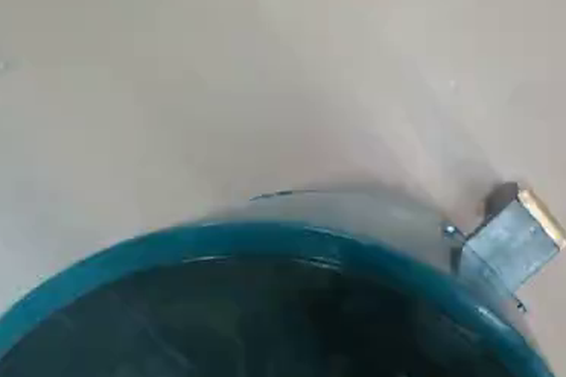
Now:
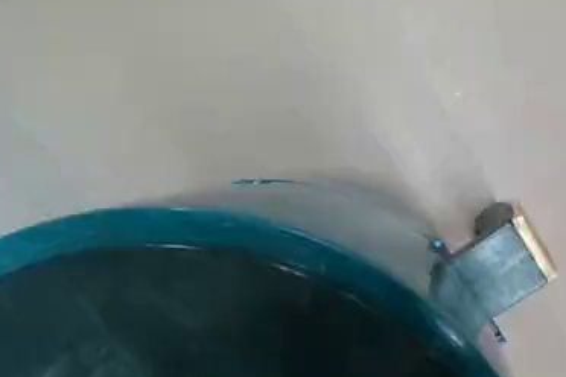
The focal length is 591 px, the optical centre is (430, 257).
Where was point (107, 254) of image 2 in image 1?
[154, 273]
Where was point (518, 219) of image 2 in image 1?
[523, 194]
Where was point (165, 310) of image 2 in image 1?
[211, 316]
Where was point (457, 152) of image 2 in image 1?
[458, 140]
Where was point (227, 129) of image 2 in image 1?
[237, 150]
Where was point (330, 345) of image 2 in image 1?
[363, 327]
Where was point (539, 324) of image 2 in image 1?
[561, 294]
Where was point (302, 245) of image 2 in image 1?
[324, 240]
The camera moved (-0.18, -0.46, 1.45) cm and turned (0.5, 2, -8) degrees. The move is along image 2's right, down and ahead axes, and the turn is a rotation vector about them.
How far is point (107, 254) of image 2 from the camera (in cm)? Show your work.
In image 1: (154, 273)
Lens distortion: small
Without the rotation = (154, 273) rotated by (-0.5, -2, 8) degrees = (129, 238)
Disparity in x = 129 - 107 = 22 px
Pixels from centre = 129 - 430 = -301 px
Depth = (focal length * move right - pixels from centre * move ahead) / disparity = (591 * (-0.18) - (-301) * 1.45) / 22 = (-106.38 - (-436.45)) / 22 = 330.07 / 22 = 15.0 cm
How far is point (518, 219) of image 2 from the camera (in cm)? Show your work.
In image 1: (523, 194)
Lens distortion: small
Without the rotation = (523, 194) rotated by (-0.5, -2, 8) degrees = (509, 212)
Disparity in x = 509 - 518 = -9 px, too small to triangulate
Estimated depth: about 27.5 cm
